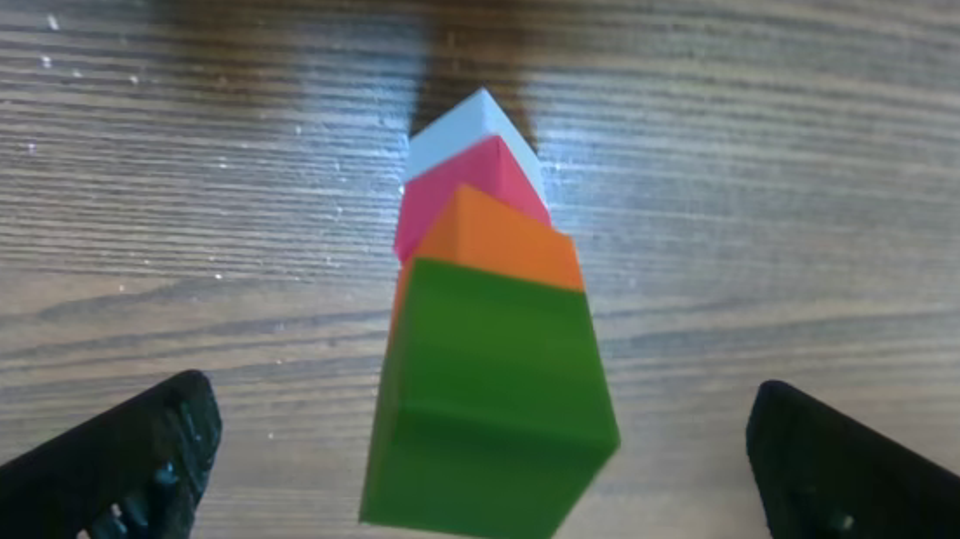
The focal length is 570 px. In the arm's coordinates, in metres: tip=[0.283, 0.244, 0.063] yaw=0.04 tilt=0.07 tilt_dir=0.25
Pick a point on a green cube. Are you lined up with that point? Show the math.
Green cube: at (494, 442)
Going straight down, the gripper lands at: (482, 180)
Error right in the picture ~ 0.002 m
Error up in the picture ~ 0.020 m (measured in the arm's xy plane; from this camera angle, the point appears below the landing spot)
Picture right, in the arm's axes = (cos(yaw), sin(yaw)) = (cos(0.04), sin(0.04)) = (0.999, 0.040)
Picture up, in the arm's axes = (-sin(yaw), cos(yaw)) = (-0.040, 0.999)
Move = error right * picture right + error up * picture up = 0.002 * (0.999, 0.040) + 0.020 * (-0.040, 0.999) = (0.001, 0.020) m
Goal = tip + move = (0.283, 0.244) + (0.001, 0.020) = (0.284, 0.264) m
Distance to move = sqrt(0.001**2 + 0.020**2) = 0.02002 m
Lined up (within 0.02 m)? 0.02002 >= 0.02, so no
